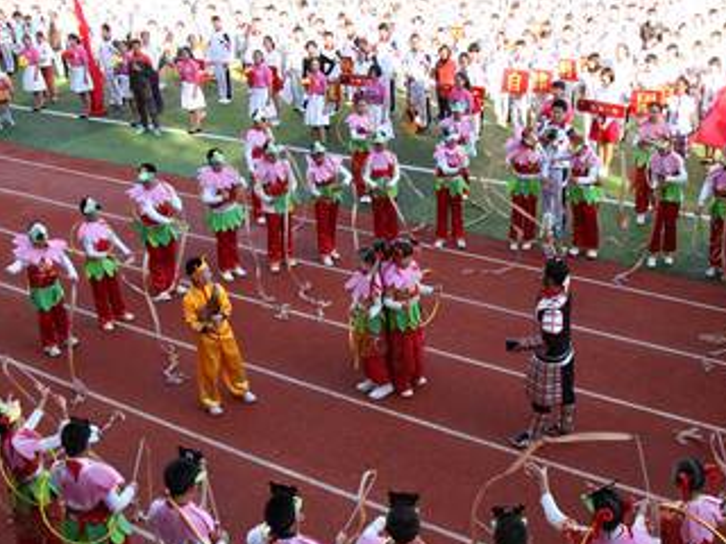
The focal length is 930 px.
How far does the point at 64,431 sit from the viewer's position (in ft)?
20.4

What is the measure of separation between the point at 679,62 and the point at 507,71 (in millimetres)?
3370

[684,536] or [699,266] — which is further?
[699,266]

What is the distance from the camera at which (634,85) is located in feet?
55.5

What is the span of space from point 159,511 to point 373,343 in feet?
13.3

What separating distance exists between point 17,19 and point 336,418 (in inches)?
791

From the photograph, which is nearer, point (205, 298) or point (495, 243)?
point (205, 298)

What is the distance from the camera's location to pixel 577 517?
7.66 metres

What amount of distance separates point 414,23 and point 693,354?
560 inches

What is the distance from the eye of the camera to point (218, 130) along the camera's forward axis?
2015cm

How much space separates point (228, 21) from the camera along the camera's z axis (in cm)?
2669

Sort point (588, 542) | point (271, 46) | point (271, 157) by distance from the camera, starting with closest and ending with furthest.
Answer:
point (588, 542), point (271, 157), point (271, 46)

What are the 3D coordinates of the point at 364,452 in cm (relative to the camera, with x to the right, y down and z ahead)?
(2, 172, 882)

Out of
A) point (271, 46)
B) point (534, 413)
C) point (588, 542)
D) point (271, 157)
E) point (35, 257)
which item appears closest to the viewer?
point (588, 542)

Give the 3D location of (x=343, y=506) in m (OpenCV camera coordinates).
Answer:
(-0.16, 2.05, 8.05)

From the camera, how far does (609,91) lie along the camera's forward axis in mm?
16019

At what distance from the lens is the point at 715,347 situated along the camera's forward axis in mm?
10338

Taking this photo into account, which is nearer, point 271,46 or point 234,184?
point 234,184

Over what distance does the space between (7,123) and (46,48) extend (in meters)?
2.10

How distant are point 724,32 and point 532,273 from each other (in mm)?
10472

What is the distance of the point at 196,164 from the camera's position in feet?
59.8

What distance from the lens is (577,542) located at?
552 centimetres

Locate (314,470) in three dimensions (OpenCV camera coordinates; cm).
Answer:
(-45, 184, 859)
